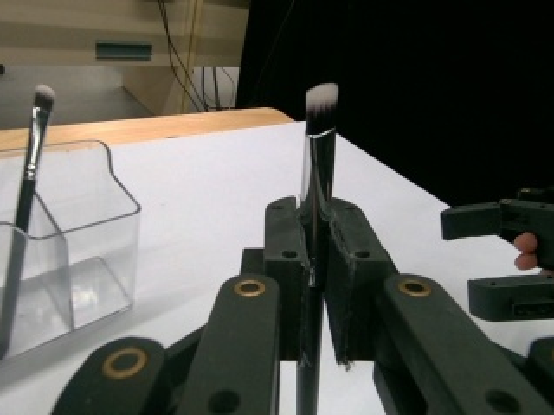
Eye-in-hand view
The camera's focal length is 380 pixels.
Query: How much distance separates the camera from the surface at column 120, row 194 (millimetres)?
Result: 227 mm.
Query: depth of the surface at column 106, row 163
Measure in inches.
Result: 9.1 in.
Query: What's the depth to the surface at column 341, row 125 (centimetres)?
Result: 141.1 cm.
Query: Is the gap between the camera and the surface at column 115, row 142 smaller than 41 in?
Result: Yes.
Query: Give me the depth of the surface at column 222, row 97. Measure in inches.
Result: 79.8 in.
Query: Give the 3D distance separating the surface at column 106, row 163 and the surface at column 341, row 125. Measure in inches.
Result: 49.7 in.
